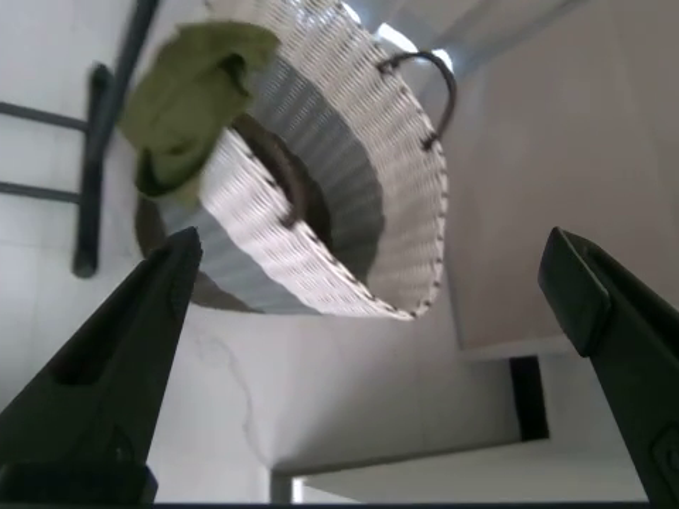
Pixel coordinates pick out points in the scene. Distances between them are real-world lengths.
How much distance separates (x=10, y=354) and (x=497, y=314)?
40.55 inches

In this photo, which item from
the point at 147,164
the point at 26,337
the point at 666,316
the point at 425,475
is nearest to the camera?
the point at 666,316

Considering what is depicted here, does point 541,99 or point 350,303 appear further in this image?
point 541,99

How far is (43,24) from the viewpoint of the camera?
0.84 m

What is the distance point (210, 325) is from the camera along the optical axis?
2.896 ft

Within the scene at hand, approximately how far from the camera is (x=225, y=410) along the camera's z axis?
0.86 meters

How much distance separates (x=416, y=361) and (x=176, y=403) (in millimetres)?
596

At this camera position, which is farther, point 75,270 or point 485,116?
point 485,116

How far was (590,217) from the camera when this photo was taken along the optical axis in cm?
102.7

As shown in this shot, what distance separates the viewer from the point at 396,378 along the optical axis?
1114 millimetres

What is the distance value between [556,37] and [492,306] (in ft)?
2.25

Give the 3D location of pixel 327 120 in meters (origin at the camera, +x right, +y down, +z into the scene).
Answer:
(-0.022, -0.235, 0.803)

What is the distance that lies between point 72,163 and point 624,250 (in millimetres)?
1108

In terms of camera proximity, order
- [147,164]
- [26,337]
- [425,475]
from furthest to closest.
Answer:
1. [425,475]
2. [26,337]
3. [147,164]

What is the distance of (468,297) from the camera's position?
4.052ft

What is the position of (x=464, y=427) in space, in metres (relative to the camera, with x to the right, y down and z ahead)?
(0.331, 0.459, 1.211)

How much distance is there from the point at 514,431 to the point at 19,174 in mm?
1341

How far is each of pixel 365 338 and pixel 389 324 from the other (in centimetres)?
8.2

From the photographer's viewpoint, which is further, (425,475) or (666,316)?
(425,475)

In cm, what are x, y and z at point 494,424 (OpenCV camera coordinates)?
(43.2, 47.6, 127.5)

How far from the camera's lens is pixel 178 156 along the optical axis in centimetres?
46.5

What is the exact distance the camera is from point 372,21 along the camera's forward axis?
1272 mm

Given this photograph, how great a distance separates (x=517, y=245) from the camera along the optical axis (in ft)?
3.77
